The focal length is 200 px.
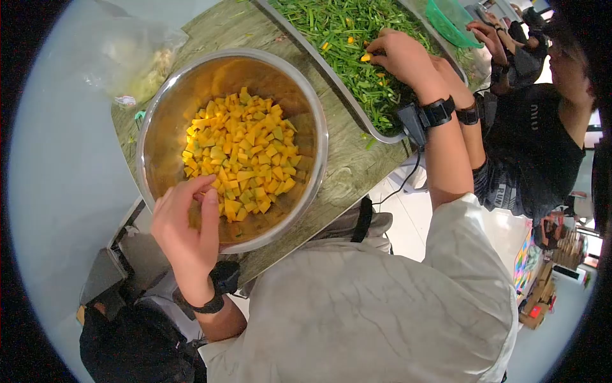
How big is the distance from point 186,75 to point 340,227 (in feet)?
1.547

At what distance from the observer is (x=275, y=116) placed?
0.990 ft

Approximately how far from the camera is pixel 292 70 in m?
0.215

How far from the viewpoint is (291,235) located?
1.129 feet

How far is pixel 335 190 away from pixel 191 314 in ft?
1.179

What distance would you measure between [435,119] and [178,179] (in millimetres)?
442

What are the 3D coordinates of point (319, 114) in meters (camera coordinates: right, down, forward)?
(0.014, -0.087, 0.226)

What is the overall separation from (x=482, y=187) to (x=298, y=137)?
0.425 meters

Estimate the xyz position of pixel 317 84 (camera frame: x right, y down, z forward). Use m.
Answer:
(0.018, -0.191, 0.331)

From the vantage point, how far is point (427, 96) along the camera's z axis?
0.758ft

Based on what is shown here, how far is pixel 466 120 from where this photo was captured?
0.261 meters

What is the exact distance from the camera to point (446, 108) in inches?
8.65

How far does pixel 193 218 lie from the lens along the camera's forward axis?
0.196 m

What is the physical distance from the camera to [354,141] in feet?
1.121

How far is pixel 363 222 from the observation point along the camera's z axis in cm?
41.9

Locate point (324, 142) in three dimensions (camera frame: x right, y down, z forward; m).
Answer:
(0.020, -0.053, 0.229)

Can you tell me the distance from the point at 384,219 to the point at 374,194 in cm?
75.8
